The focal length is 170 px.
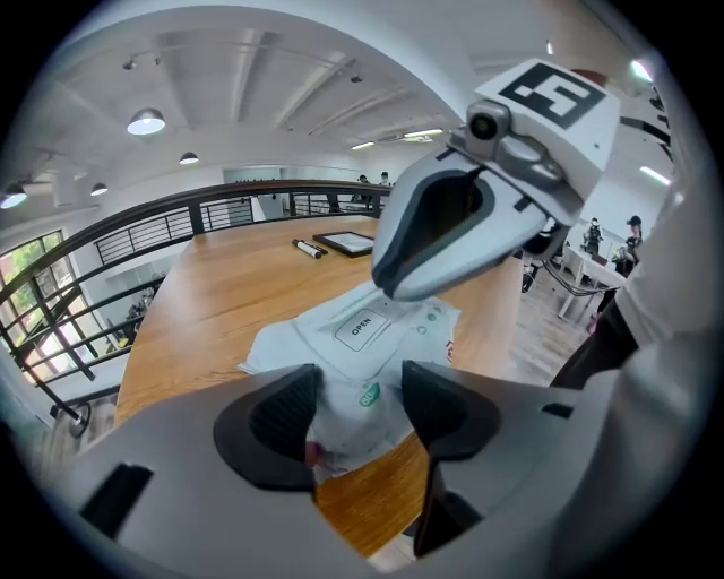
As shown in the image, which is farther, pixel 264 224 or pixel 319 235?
pixel 264 224

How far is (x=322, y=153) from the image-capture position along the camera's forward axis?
17.979 feet

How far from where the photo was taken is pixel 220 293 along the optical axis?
0.776 ft

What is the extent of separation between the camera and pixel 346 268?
1.121 feet

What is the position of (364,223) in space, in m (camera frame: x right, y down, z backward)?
(0.027, -0.311, -0.841)

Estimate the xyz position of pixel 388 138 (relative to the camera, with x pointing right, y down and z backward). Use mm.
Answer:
(964, -4843, -4601)

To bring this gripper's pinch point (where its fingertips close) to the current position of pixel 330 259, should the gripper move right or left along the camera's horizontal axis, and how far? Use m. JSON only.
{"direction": "left", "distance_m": 0.073}

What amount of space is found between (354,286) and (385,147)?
7127 millimetres

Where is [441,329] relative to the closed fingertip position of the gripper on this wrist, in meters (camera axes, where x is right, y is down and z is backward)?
(0.069, -0.011, -0.037)

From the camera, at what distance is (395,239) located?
0.117m

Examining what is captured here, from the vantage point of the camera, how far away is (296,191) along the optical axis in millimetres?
927

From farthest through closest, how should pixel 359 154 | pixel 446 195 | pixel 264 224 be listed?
pixel 359 154 > pixel 264 224 > pixel 446 195

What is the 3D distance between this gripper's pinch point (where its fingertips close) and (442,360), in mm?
61

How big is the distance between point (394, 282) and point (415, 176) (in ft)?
0.291

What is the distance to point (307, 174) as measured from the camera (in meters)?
5.628

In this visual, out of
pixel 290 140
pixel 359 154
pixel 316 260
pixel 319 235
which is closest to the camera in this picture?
pixel 316 260

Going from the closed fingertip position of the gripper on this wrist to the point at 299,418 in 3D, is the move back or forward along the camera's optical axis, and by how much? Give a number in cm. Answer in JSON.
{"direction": "back", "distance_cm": 4.4}

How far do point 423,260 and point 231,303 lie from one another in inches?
10.31

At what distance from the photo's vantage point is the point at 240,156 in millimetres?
4143

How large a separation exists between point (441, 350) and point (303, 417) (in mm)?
114

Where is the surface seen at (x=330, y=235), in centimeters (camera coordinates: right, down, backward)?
(-9.4, -15.9, -54.2)

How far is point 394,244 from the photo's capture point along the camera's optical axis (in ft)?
0.384

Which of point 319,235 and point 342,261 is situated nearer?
point 342,261

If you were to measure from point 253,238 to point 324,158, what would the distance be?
698.5 cm

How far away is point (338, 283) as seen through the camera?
29.0 centimetres

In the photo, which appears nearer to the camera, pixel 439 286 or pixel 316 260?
pixel 439 286

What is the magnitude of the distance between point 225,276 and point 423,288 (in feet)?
1.165
